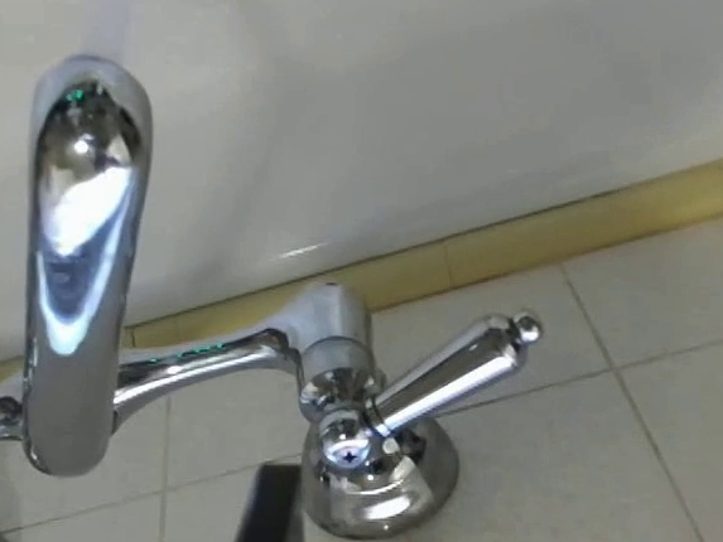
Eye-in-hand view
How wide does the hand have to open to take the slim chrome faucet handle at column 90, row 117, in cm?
Roughly 2.7 cm.
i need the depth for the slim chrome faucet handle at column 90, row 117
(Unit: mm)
It's about 219 mm away.
